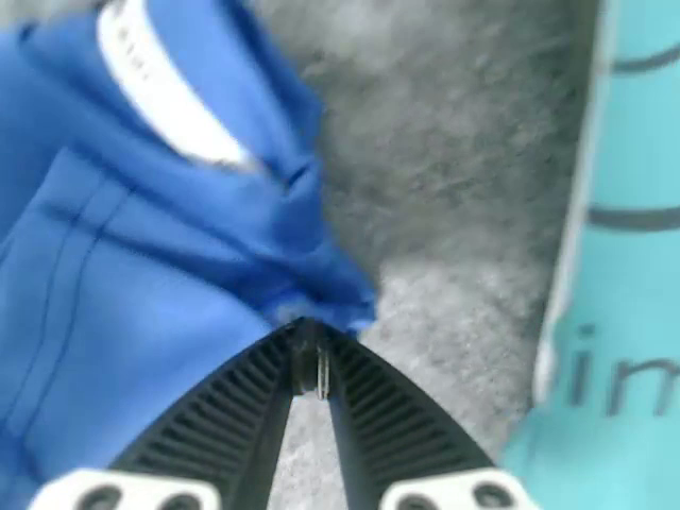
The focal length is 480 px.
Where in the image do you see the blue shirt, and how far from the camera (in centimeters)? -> (128, 286), 12.7 centimetres
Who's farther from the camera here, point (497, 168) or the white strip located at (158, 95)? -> Point (497, 168).
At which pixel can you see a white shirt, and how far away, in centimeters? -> I don't see the white shirt anywhere in the frame.
